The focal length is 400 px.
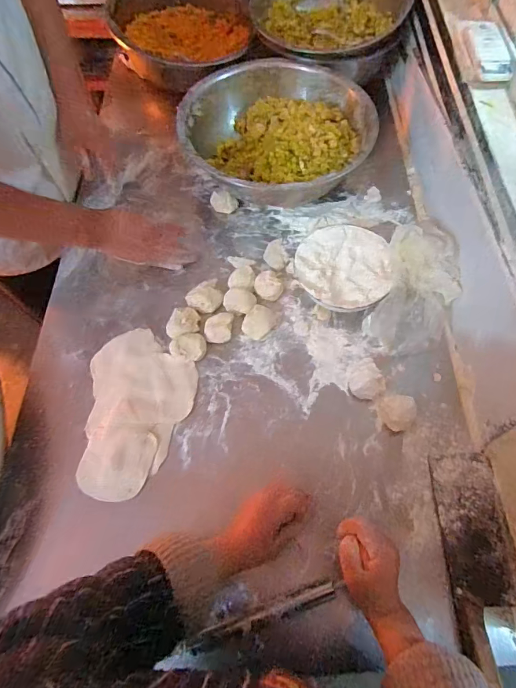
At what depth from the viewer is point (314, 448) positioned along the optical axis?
23.63 inches

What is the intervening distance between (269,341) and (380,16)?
2.882 feet

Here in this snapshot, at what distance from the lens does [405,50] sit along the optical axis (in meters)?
0.90

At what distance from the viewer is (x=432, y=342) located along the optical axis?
660 millimetres

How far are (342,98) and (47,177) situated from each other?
0.62m

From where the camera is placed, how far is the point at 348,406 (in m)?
0.63

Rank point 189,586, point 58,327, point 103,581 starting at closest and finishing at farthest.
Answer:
point 103,581 → point 189,586 → point 58,327

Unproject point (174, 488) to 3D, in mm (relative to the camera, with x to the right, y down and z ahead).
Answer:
(-119, 209, 590)

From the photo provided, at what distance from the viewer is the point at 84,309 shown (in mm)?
703

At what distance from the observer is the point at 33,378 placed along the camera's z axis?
66.0cm

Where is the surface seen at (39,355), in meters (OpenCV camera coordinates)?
(-0.347, 0.019, 0.667)

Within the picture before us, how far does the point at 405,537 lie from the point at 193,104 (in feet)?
2.88

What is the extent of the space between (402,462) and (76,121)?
0.84 meters

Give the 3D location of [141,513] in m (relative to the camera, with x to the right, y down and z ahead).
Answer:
(-0.163, 0.239, 0.580)

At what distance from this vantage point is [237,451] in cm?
60.8

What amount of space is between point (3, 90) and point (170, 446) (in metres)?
0.59

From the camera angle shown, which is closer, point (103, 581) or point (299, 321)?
point (103, 581)

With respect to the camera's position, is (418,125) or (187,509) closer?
(187,509)

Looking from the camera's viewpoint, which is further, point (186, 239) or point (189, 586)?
point (186, 239)

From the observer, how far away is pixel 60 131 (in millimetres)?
753

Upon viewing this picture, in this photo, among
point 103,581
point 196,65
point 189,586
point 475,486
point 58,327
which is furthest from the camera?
point 196,65

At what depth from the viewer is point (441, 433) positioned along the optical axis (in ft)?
1.97

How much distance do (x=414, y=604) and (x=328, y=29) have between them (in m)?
1.23
